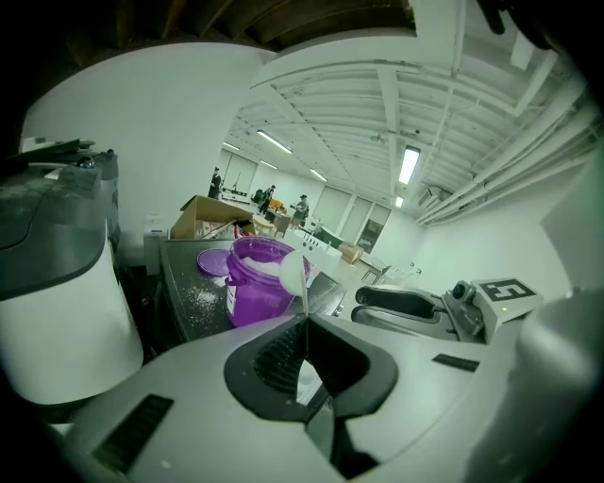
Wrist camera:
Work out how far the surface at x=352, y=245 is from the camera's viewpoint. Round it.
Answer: around 486cm
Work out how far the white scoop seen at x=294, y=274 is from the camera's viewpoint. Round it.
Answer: around 13cm
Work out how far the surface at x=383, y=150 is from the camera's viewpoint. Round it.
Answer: around 212cm
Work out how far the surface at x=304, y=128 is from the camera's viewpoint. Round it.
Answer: around 247cm
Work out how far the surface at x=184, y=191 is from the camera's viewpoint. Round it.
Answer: around 104cm
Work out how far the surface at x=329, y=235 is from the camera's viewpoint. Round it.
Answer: around 511cm
